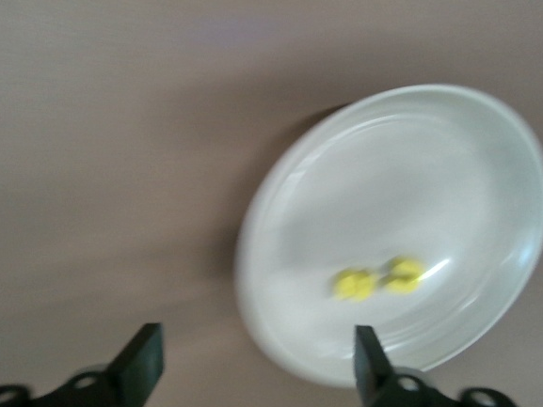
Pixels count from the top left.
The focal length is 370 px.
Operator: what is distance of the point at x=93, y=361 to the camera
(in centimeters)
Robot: 23.4 cm
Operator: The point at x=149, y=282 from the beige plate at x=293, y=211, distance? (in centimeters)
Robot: 9.7 cm
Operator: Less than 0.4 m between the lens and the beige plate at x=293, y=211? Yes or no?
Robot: yes
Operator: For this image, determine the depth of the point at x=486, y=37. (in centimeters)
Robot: 20.5 cm
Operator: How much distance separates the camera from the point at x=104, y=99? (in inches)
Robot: 7.3 in
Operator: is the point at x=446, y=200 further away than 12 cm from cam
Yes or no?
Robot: yes
